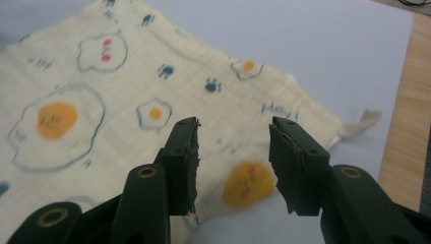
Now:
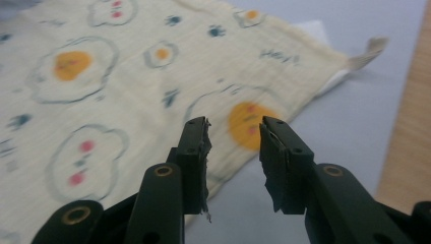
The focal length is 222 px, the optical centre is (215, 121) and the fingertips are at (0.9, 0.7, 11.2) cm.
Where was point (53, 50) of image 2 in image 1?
[37, 99]
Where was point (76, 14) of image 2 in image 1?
[64, 54]
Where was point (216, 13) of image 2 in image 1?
[211, 64]
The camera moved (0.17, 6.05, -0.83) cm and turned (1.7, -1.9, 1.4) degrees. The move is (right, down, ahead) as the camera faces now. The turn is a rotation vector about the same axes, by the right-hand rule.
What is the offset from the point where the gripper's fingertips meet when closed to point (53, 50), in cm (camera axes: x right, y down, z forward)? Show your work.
Same point in image 1: (37, 99)
Lens distortion: small
Without the rotation = (37, 99) rotated by (-1.7, 1.9, -1.4) degrees = (49, 110)
Shift in y = 110 - 50 = 60 px
Pixels from centre = 110 - 121 = -11 px
Depth = (focal length * move down - pixels from centre * move ahead) / shift = (222 * 6.05 - (-11) * (-0.83)) / 60 = (1343.1 - 9.13) / 60 = 1333.97 / 60 = 22.2 cm
Right of the camera: about -16.4 cm
Down from the camera: about -7.2 cm
Offset = (right, down, depth) - fingertips = (-16.4, -7.2, 22.2) - (0.9, 0.7, 11.2) = (-17.3, -7.9, 11.0) cm
Between the fingers? no
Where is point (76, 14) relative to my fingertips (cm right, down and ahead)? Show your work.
Same point in image 1: (64, 54)
Lens distortion: small
Without the rotation = (64, 54) rotated by (-1.7, 1.9, -1.4) degrees = (74, 66)
Shift in y = 66 - 14 = 52 px
Pixels from centre = 66 - 121 = -55 px
Depth = (focal length * move down - pixels from centre * move ahead) / shift = (222 * 6.05 - (-55) * (-0.83)) / 52 = (1343.1 - 45.65) / 52 = 1297.45 / 52 = 25.0 cm
Right of the camera: about -15.8 cm
Down from the camera: about -12.2 cm
Offset = (right, down, depth) - fingertips = (-15.8, -12.2, 25.0) - (0.9, 0.7, 11.2) = (-16.7, -12.9, 13.8) cm
Between the fingers? no
